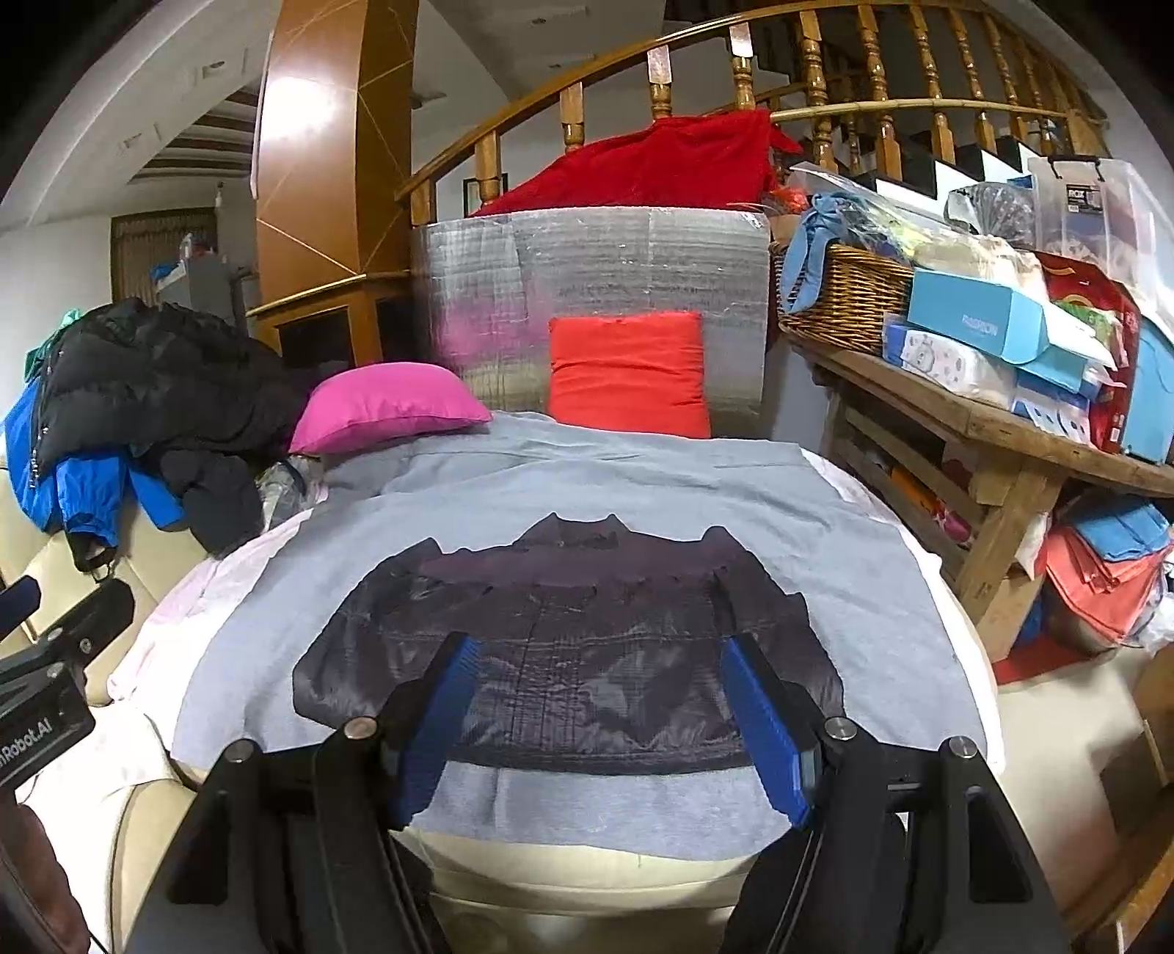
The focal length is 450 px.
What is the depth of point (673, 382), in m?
1.084
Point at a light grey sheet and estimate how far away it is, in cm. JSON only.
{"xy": [470, 492], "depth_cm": 78.9}
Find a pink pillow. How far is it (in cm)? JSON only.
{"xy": [356, 409], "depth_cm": 74.7}
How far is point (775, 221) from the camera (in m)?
0.819
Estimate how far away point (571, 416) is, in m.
1.070
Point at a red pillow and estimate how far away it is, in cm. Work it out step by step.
Location: (633, 372)
Opposite edges: (551, 374), (703, 374)
Span in the image = 703 − 551 = 152 px
Real span ≈ 39.5 cm
Distance = focal length × real span / span in the image = 450 × 39.5 / 152 = 116.9 cm
